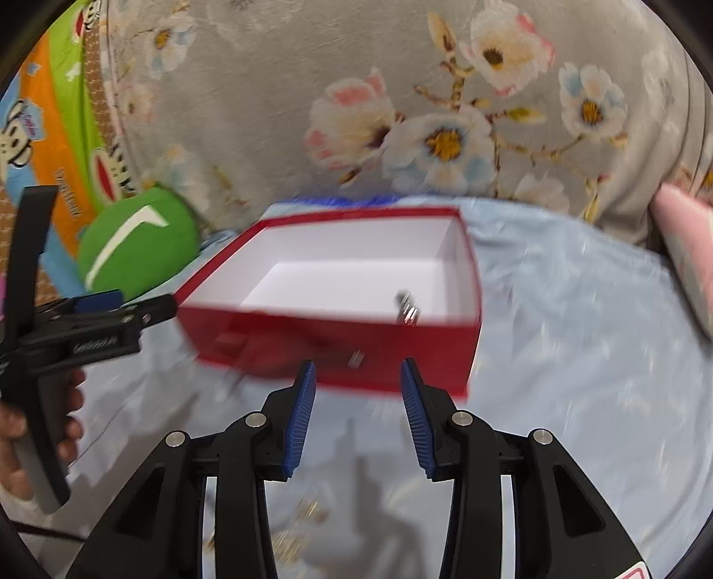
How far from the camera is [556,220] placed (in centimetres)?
40.3

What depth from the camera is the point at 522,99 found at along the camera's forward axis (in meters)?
0.311

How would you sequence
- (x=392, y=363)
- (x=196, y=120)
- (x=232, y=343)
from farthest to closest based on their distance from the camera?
(x=196, y=120) → (x=232, y=343) → (x=392, y=363)

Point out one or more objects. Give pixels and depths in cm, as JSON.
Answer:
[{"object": "box", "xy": [249, 338], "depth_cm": 24.8}]

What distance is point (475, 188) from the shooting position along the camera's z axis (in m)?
0.474

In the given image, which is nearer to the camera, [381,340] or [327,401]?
[381,340]

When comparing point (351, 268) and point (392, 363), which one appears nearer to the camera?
point (392, 363)

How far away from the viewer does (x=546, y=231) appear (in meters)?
0.372

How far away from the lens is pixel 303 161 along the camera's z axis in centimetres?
49.5

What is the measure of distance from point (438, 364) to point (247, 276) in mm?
328

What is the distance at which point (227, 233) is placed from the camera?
635 mm

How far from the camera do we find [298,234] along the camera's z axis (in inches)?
17.47

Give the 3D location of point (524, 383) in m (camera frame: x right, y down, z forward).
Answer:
(0.158, 0.079, 0.220)

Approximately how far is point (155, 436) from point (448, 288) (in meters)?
0.407

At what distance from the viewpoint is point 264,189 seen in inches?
21.65

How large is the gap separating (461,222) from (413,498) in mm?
310

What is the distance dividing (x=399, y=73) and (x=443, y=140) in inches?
5.70

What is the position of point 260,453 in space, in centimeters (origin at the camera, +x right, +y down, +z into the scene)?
(-2.6, 4.1, 6.3)
